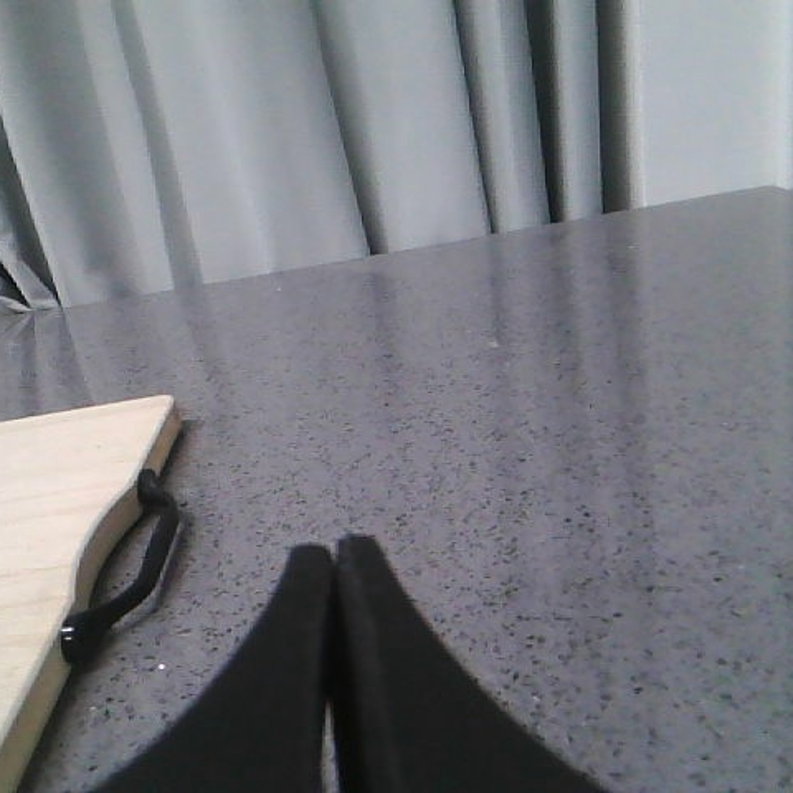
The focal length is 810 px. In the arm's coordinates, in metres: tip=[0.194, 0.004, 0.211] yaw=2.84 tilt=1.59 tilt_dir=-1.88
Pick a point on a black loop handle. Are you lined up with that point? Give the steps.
Black loop handle: at (83, 628)
Spot straight below the gripper: below the picture
Gap right in the picture ≈ -0.101 m
Gap up in the picture ≈ 0.123 m
Picture right, in the arm's axes = (cos(yaw), sin(yaw)) = (cos(2.84), sin(2.84)) = (-0.955, 0.297)
Picture up, in the arm's axes = (-sin(yaw), cos(yaw)) = (-0.297, -0.955)
Move = gap right × picture right + gap up × picture up = -0.101 × (-0.955, 0.297) + 0.123 × (-0.297, -0.955) = (0.060, -0.147) m
Target = tip + move = (0.194, 0.004) + (0.060, -0.147) = (0.254, -0.143) m
Distance to move = √(0.060² + (-0.147)²) = 0.159 m
Lined up (within 0.02 m)? 0.159 ≥ 0.02, so no
